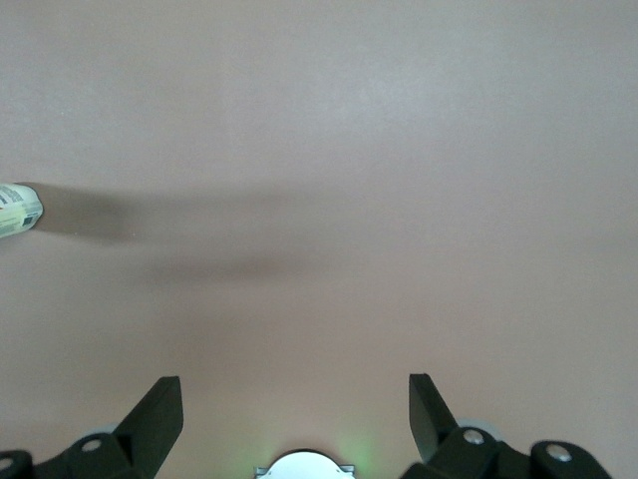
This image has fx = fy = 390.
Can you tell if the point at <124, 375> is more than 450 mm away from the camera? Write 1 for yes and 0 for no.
1

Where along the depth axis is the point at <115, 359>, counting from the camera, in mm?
I'd say 656 mm.

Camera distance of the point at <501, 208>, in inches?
Depth: 23.3 in.

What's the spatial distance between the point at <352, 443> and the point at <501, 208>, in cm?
~48.9 cm

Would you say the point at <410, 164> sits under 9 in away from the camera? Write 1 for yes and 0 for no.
0

